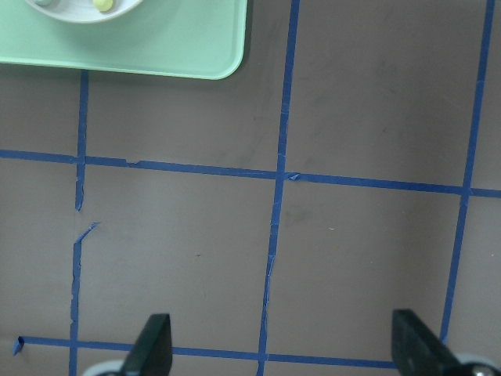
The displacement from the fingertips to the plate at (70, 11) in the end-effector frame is 22.4 cm to the left, 23.5 cm up and 28.0 cm forward.
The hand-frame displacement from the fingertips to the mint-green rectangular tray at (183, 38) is 9.5 cm to the left, 20.5 cm up and 28.6 cm forward.
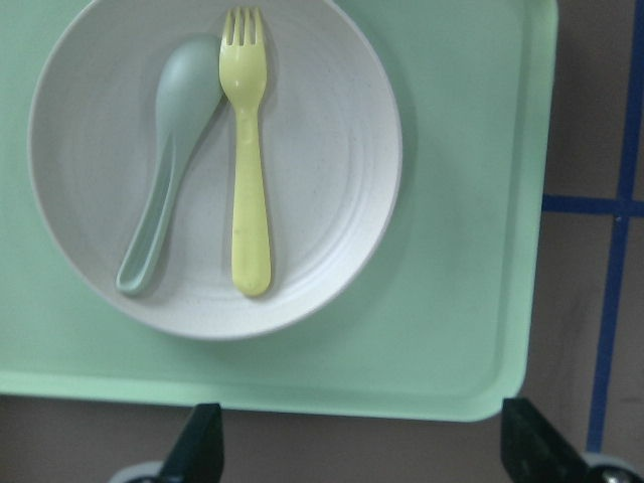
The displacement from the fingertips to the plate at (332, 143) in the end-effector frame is 0.8 cm to the left, 10.3 cm up and 12.3 cm forward.
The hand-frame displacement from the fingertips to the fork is 5.8 cm to the left, 15.0 cm up and 11.2 cm forward.
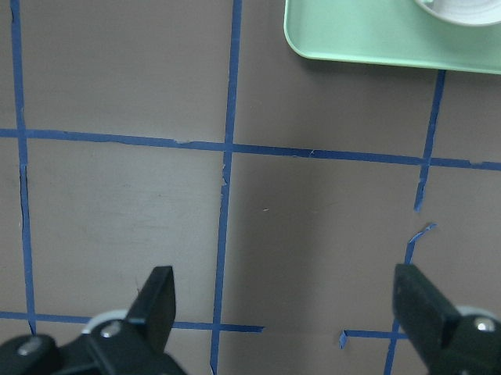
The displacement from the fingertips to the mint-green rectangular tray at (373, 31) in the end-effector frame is 11.2 cm to the right, 15.7 cm up and 29.2 cm forward.
